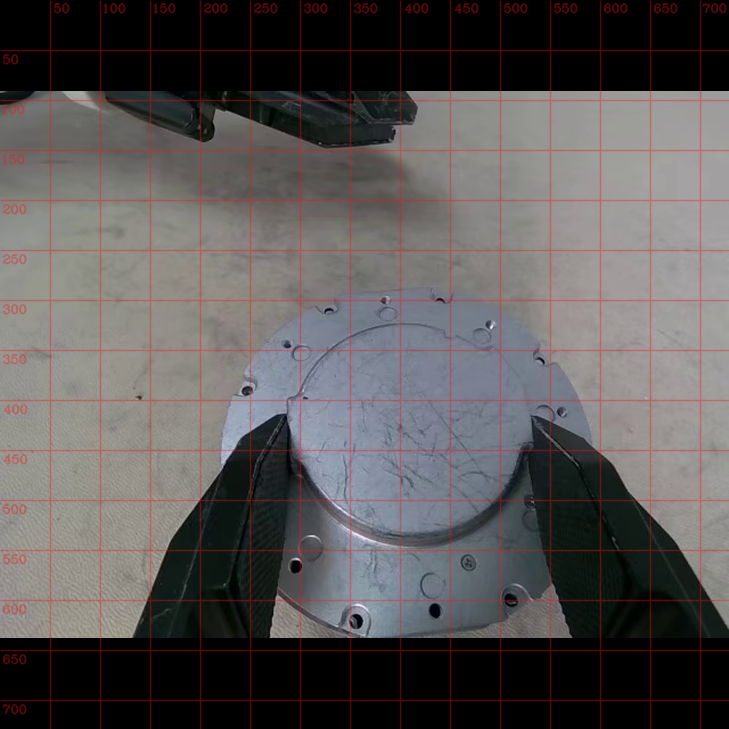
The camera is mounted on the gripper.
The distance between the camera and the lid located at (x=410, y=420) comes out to 102 mm.
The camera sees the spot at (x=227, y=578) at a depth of 62 mm.
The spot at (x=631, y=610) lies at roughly 63 mm from the camera.
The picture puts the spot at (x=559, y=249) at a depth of 204 mm.
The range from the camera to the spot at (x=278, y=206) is 212 mm.
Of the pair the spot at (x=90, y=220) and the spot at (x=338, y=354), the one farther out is the spot at (x=90, y=220).
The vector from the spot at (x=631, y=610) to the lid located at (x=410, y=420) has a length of 52 mm.
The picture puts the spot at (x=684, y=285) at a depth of 194 mm.
